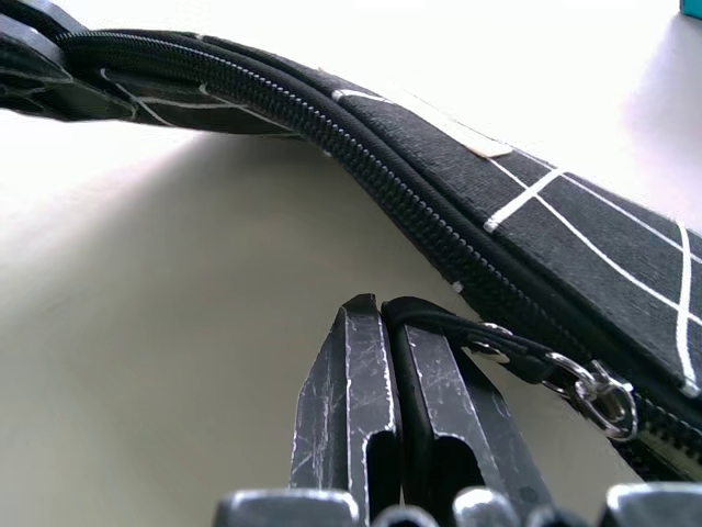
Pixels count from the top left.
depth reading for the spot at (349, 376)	6.4 cm
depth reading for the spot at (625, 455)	7.3 cm
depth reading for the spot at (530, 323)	7.5 cm
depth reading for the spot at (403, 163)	8.6 cm
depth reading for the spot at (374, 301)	8.6 cm
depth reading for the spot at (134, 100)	11.8 cm
